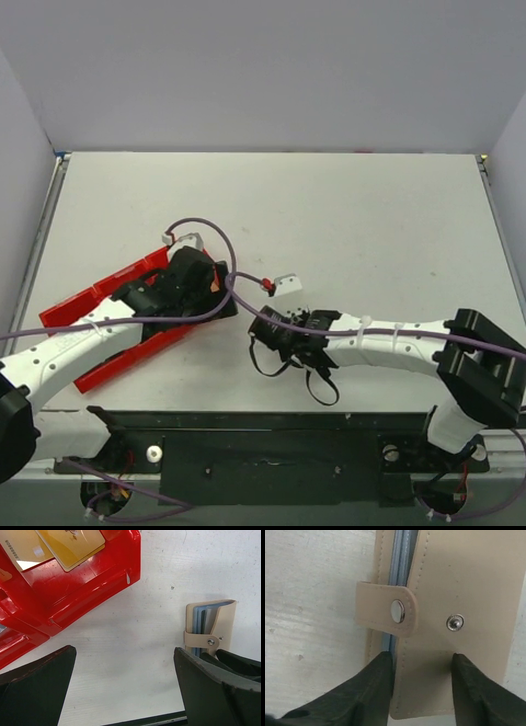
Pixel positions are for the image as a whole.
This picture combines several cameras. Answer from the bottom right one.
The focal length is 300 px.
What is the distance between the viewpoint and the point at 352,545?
0.159 meters

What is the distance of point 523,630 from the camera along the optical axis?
0.574 feet

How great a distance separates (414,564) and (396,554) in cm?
2.6

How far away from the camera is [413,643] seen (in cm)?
13.4

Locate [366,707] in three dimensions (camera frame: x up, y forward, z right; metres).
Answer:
(-0.022, 0.085, -0.008)

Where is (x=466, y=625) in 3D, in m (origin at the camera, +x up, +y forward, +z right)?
(0.001, 0.138, 0.034)

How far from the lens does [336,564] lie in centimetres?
16.1

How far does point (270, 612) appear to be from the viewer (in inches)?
6.53

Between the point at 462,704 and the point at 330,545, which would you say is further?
the point at 330,545

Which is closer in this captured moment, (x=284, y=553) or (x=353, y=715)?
(x=353, y=715)

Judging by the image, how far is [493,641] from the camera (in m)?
0.146

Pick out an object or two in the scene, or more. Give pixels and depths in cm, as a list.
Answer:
- tan card holder [461, 595]: 13.4 cm

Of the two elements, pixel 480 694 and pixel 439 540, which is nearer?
pixel 480 694

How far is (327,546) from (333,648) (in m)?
0.055

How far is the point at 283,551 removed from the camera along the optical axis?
0.158 meters

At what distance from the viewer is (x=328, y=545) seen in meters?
0.159

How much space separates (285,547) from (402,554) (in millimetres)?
62

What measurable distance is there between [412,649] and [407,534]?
0.053m
